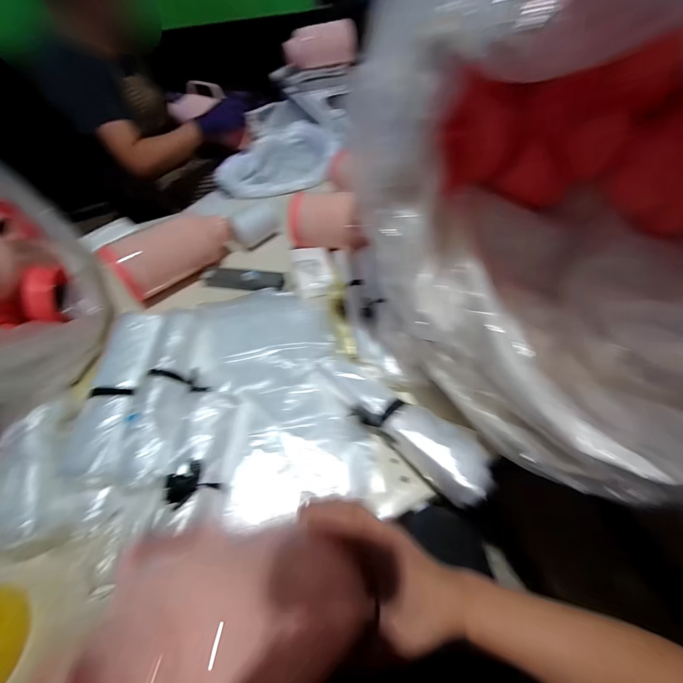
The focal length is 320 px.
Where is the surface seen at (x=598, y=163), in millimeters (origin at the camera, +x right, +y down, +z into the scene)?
(371, -257, 457)

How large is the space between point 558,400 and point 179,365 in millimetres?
593

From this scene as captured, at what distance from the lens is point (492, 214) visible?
55.9 cm

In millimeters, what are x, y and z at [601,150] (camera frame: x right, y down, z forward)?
(369, -272, 450)

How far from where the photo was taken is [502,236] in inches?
21.97

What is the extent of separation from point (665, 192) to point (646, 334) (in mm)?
192

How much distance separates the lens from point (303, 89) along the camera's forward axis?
50.33 inches

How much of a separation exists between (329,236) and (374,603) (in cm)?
74.2

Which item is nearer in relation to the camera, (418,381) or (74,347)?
(418,381)

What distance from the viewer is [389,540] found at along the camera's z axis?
30.2 centimetres

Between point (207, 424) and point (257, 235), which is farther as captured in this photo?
point (257, 235)

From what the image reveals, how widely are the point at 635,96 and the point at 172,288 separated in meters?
0.869

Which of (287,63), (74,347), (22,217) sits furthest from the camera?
(287,63)

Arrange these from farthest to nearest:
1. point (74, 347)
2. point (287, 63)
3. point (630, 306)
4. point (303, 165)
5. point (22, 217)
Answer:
point (287, 63) > point (303, 165) > point (22, 217) > point (74, 347) > point (630, 306)

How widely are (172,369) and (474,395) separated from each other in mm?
497

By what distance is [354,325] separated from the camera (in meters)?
0.620

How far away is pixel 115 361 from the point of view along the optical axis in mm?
559

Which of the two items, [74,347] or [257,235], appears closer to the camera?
[74,347]

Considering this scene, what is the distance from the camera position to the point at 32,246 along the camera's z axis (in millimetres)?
728

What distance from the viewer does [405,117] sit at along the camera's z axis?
35.3 cm

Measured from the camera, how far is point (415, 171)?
15.00 inches

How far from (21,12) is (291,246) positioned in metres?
1.168

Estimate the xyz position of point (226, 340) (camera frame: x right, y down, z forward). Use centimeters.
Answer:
(-23.1, -0.1, 63.3)
